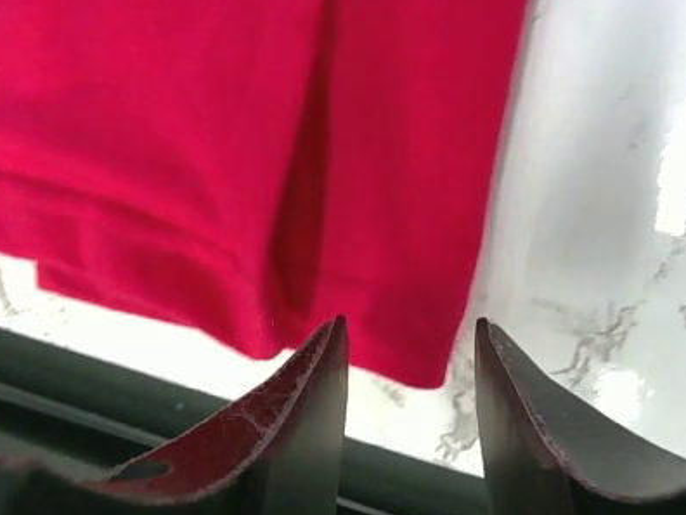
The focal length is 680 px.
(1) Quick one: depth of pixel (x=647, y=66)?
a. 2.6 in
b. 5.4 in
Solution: b
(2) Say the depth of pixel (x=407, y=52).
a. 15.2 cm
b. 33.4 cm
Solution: a
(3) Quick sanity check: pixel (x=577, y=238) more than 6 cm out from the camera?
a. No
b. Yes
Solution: b
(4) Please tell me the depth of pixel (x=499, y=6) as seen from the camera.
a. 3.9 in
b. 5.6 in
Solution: b
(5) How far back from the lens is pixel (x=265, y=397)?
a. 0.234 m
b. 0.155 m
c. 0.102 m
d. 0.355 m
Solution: c
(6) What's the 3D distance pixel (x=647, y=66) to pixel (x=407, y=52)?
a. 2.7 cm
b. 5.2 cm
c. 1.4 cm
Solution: b
